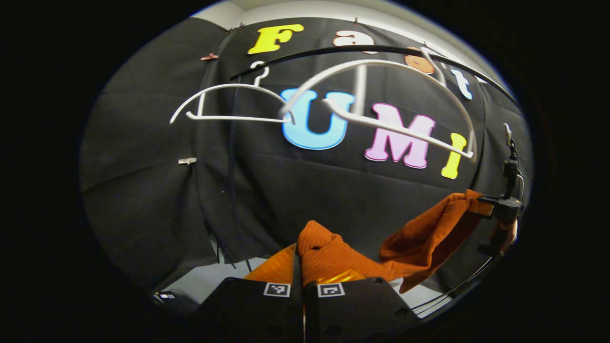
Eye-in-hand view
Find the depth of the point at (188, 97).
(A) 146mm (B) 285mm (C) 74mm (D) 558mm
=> D
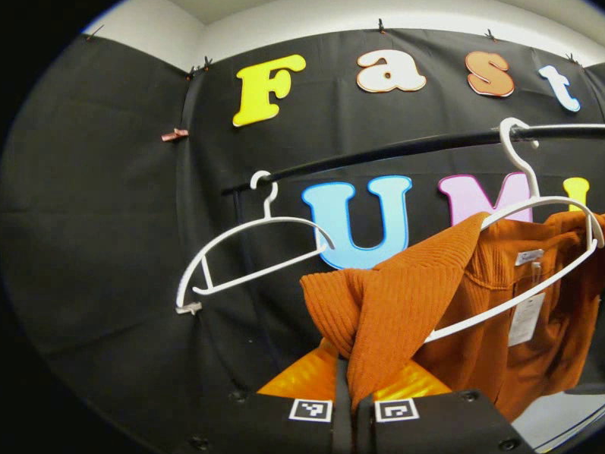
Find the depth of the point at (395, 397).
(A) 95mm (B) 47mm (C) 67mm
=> C
